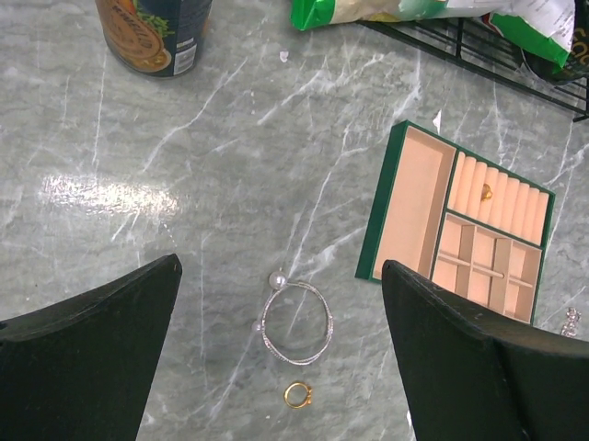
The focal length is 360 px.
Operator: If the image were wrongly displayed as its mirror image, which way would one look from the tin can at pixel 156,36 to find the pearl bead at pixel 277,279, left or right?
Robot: left
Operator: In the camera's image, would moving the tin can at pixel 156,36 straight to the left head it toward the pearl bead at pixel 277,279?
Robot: no
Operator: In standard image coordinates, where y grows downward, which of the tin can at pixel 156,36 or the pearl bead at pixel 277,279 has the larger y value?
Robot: the pearl bead
